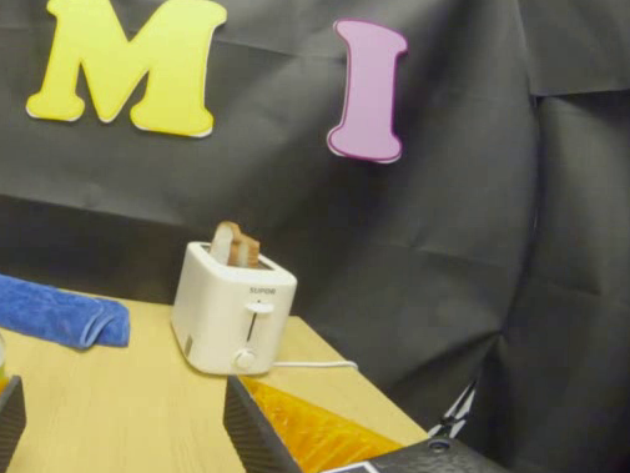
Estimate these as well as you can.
Prompt: Which has more distance from the camera: the spot at pixel column 179, row 413 or the spot at pixel column 315, row 61?
Response: The spot at pixel column 315, row 61

Prompt: depth of the spot at pixel column 155, row 362
Response: 50.8 cm

Prompt: How far away from the viewer does the spot at pixel column 287, row 142 sit?
Response: 72.1 cm

Prompt: Depth check: is the spot at pixel column 172, row 36 in front of the spot at pixel column 226, row 337 from the camera's point of view? (yes/no)
Response: No

Prompt: Compute the depth of the spot at pixel column 122, row 43 in camera coordinates.
Response: 63.7 cm

